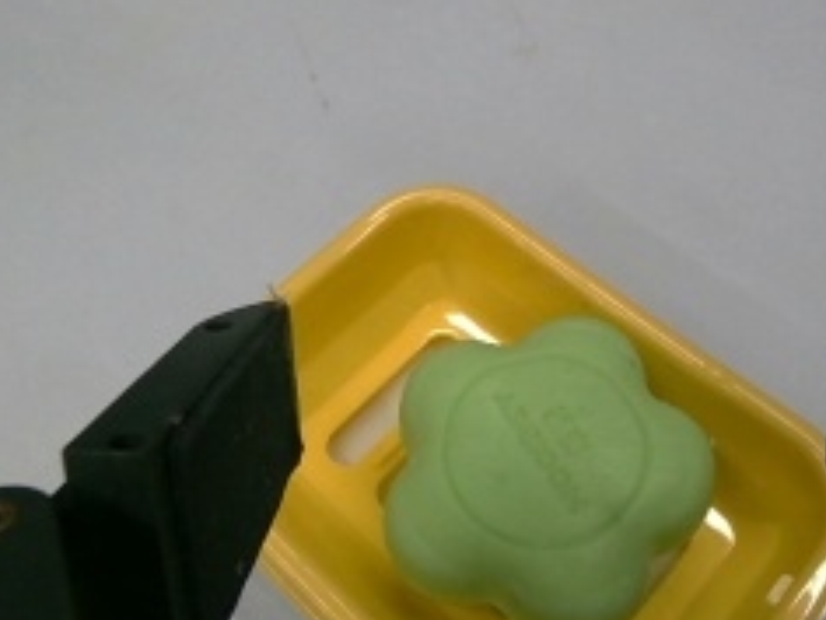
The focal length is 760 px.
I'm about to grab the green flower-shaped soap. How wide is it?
6.1 centimetres
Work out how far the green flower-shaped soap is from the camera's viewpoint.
13.9 centimetres
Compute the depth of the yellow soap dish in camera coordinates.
19.4 centimetres
